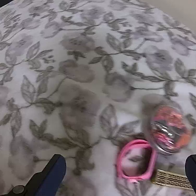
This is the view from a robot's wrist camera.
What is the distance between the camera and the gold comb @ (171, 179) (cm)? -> 18.1 cm, roughly.
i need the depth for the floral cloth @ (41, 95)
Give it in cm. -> Maybe 25.2 cm.
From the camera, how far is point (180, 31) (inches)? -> Close to 14.2 in.
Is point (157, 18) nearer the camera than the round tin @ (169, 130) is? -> nope
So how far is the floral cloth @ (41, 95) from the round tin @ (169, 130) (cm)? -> Roughly 19.9 cm.
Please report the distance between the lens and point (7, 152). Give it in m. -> It's about 0.205 m away.
